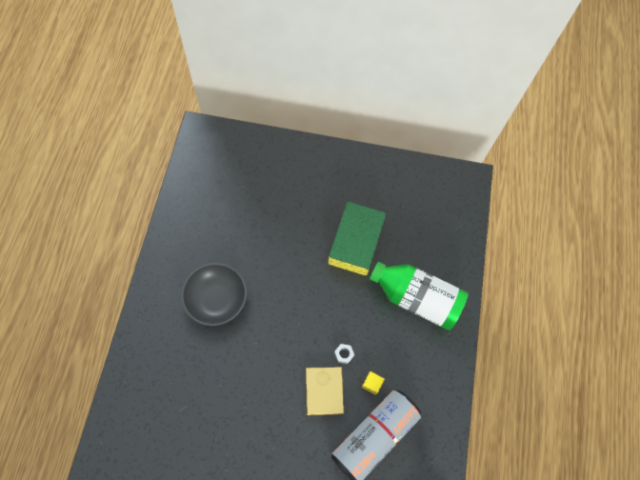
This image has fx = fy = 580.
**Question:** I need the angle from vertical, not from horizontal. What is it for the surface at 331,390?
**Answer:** approximately 89°

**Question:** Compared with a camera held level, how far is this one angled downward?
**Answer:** approximately 68°

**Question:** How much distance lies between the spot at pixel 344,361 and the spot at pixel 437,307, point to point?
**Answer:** approximately 15.9 centimeters

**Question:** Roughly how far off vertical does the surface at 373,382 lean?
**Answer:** approximately 90°

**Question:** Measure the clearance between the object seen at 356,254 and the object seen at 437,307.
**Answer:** approximately 0.8 centimeters

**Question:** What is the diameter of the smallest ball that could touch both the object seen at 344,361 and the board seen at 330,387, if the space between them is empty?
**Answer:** approximately 0.8 centimeters

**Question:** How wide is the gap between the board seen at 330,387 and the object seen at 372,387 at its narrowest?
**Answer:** approximately 2.9 centimeters

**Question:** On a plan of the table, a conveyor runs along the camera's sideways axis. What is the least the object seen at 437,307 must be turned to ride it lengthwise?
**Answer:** approximately 27°

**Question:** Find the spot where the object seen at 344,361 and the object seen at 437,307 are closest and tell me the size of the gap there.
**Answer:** approximately 9.1 centimeters

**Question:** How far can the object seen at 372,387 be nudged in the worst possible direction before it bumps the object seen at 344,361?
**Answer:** approximately 3.3 centimeters

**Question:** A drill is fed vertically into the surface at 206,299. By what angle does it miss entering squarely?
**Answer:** approximately 0°

